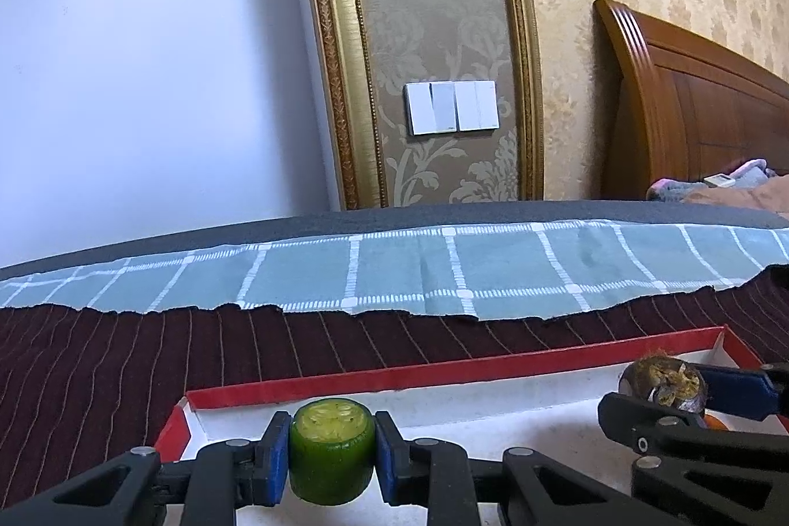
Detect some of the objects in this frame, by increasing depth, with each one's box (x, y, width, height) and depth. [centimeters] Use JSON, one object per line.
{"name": "white light switch", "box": [430, 81, 28, 52], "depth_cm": 64.2}
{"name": "white light switch", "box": [405, 83, 32, 52], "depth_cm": 64.9}
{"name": "white light switch", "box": [474, 81, 25, 48], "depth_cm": 65.9}
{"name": "white light switch", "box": [454, 81, 27, 50], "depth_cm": 66.0}

